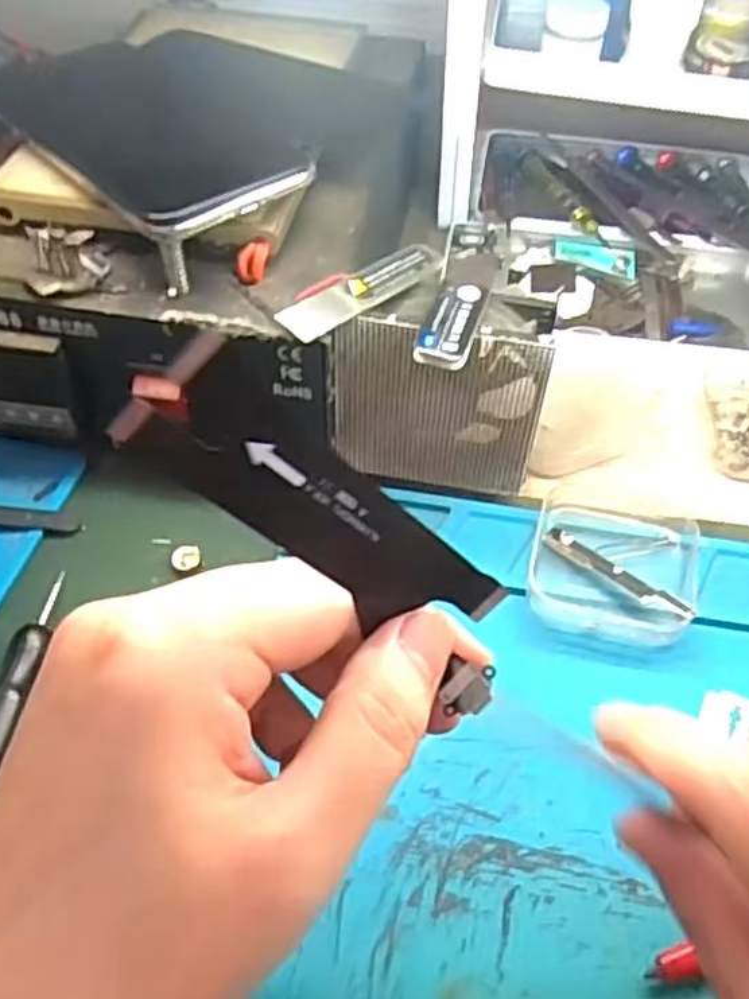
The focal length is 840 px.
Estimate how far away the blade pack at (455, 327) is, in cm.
29.9
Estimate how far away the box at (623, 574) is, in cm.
33.5
